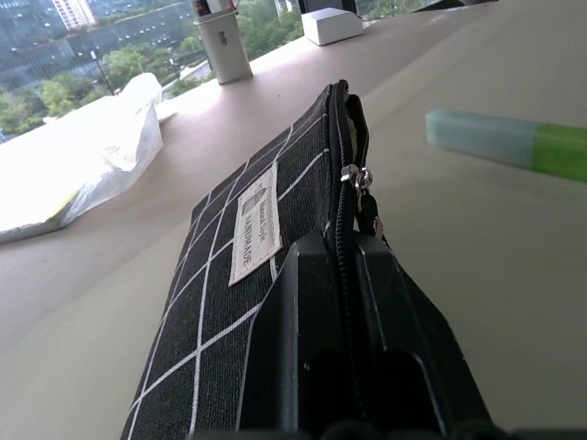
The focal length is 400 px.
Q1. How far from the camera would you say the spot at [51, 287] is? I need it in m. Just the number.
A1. 0.235

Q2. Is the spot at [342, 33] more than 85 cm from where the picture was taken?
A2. No.

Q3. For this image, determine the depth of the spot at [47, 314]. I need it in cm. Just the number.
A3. 21.2

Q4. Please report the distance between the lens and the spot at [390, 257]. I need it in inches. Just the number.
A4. 3.1

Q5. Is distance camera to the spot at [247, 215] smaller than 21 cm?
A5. Yes.

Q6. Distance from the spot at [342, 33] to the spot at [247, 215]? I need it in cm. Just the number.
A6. 54.9

